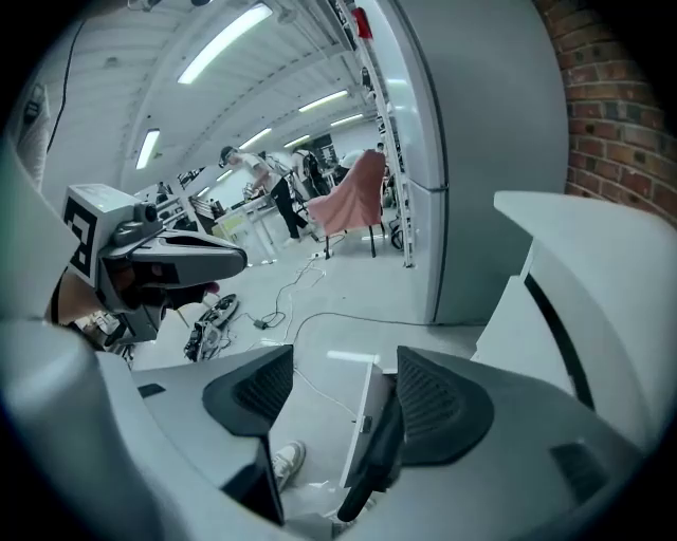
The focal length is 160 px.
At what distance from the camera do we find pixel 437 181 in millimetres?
367

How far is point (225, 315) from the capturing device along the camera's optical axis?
3.906 feet

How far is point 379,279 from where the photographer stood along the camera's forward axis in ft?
3.818

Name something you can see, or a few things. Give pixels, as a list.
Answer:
- black folded umbrella (371, 465)

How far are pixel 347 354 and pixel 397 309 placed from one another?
395 mm

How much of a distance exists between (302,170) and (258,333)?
8.859 ft

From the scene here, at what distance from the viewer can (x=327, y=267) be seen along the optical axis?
147.9 centimetres

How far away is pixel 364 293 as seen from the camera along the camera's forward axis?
1.095 meters

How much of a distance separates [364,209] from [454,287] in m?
0.889

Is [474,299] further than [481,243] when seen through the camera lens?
Yes

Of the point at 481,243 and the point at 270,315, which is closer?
the point at 481,243

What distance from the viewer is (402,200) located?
0.910 m

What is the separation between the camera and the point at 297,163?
2492 mm

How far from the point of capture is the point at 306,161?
8.103ft

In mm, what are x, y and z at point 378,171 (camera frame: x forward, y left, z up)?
(1122, -302, 779)

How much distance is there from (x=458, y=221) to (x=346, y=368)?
765 mm

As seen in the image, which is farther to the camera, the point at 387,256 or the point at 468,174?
the point at 387,256

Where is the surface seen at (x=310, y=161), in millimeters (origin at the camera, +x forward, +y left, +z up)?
(2520, 526, 1971)
